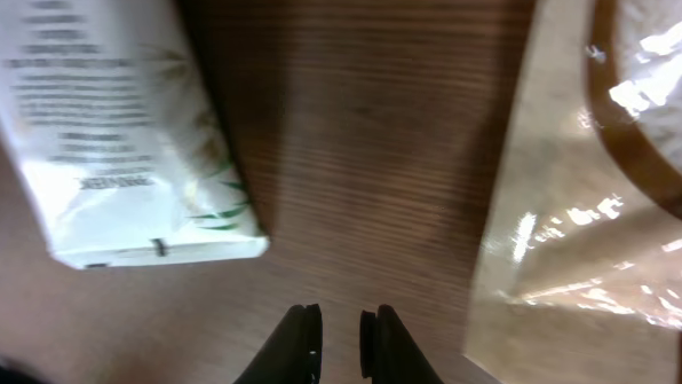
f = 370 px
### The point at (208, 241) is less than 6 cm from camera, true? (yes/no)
no

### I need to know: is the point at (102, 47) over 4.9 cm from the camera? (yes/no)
yes

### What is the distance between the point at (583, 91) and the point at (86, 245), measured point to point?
15.1 cm

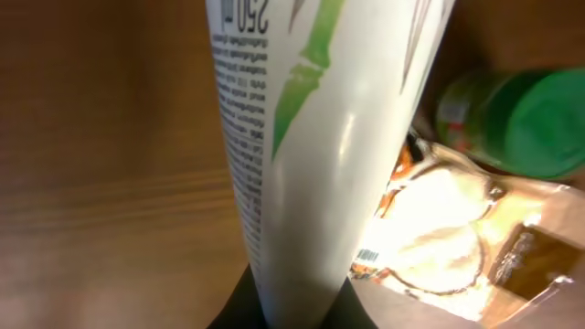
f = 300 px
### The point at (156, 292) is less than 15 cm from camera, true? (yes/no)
no

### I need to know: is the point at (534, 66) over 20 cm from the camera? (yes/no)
yes

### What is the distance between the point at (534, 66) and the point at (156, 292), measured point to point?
38.8 cm

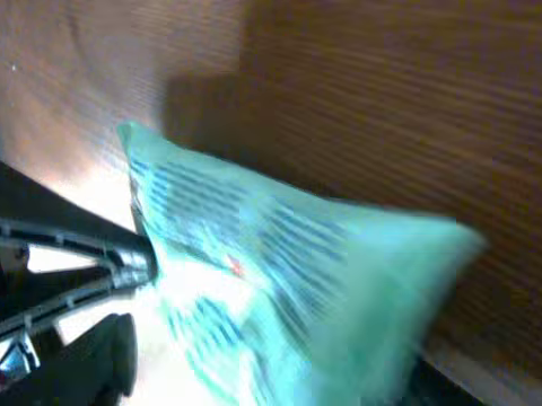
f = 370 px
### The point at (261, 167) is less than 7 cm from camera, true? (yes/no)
no

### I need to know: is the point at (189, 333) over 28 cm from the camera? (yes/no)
no

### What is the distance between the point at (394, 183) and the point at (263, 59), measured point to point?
5.2 cm

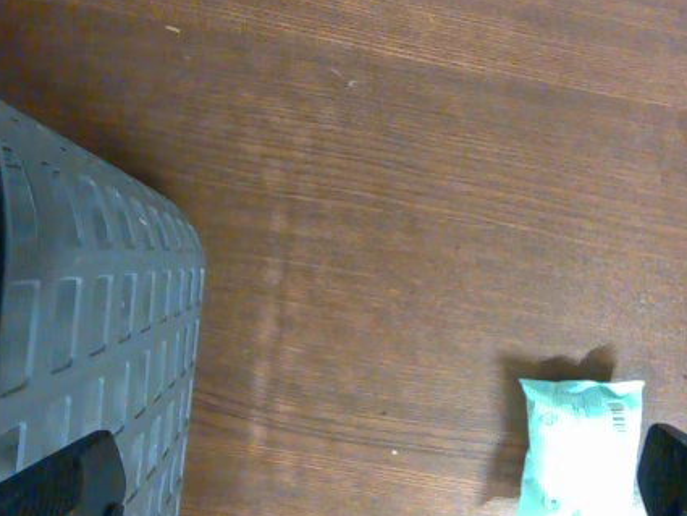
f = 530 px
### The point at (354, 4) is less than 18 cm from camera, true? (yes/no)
no

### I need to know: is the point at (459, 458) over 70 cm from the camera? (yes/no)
no

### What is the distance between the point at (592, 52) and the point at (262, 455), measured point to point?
36.4 cm

